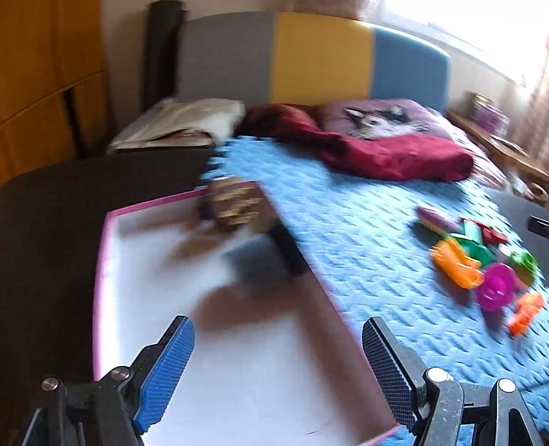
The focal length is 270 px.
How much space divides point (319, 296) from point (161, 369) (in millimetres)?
165

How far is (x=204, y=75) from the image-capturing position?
902 mm

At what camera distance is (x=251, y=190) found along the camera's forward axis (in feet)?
1.003

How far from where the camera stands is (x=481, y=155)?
62.0cm

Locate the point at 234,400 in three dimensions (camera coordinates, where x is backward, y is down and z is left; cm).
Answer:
(-16.1, 12.7, 3.0)

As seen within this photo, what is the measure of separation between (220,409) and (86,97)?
1.350m

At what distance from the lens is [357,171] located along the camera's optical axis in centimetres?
41.5

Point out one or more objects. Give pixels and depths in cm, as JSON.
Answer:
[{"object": "pink-rimmed white tray", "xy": [210, 386], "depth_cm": 16.7}]

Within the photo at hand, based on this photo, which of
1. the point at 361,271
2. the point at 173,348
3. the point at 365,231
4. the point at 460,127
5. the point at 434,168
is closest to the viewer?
the point at 173,348

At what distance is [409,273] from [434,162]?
0.870 ft

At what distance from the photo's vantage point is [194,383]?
0.550ft

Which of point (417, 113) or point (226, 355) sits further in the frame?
point (417, 113)

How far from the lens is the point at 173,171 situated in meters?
0.437

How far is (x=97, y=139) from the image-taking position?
3.494 feet

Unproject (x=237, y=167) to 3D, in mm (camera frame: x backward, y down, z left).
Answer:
(-418, -90, 59)

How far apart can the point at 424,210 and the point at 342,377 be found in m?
0.247

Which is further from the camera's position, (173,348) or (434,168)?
(434,168)

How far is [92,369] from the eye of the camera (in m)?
0.176
